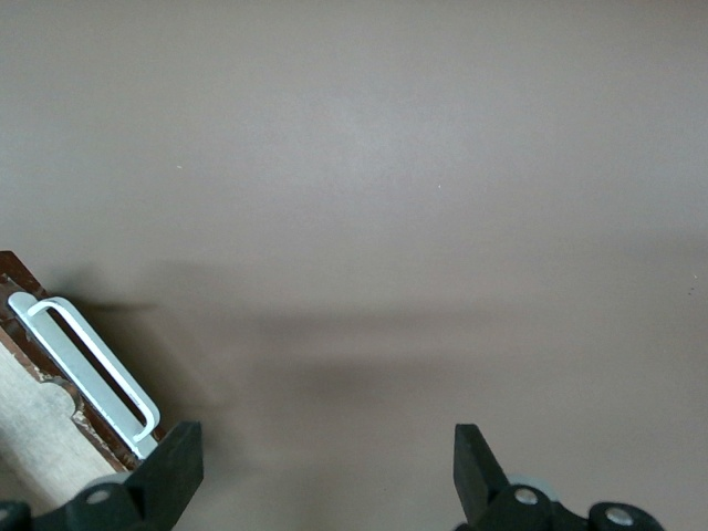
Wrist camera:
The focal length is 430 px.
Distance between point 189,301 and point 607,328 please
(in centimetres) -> 55.9 cm.
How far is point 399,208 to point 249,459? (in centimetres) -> 41.2 cm.
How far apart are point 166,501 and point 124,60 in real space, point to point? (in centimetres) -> 56.8 cm.
